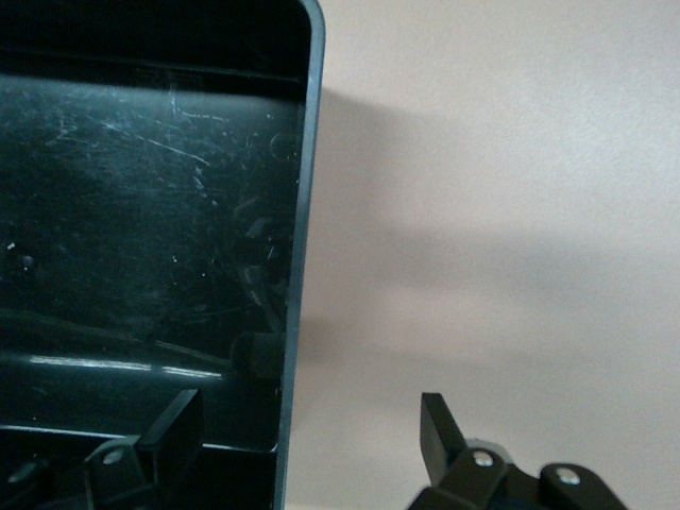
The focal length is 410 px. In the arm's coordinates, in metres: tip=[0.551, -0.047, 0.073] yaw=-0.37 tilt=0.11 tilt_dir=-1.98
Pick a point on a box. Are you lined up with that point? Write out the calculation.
Box: at (159, 119)
Going straight down, the gripper lands at: (323, 330)
Offset right in the image ≈ -0.081 m
Offset up in the image ≈ 0.118 m
Image right, in the arm's axes = (cos(yaw), sin(yaw)) = (cos(-0.37), sin(-0.37)) = (0.932, -0.362)
Image up, in the arm's axes = (-sin(yaw), cos(yaw)) = (0.362, 0.932)
Move = offset right × image right + offset up × image up = -0.081 × (0.932, -0.362) + 0.118 × (0.362, 0.932) = (-0.033, 0.139) m
Goal = tip + move = (0.551, -0.047) + (-0.033, 0.139) = (0.518, 0.092) m
Distance to move = √((-0.033)² + 0.139²) = 0.143 m
Lined up (within 0.02 m)? 0.143 ≥ 0.02, so no
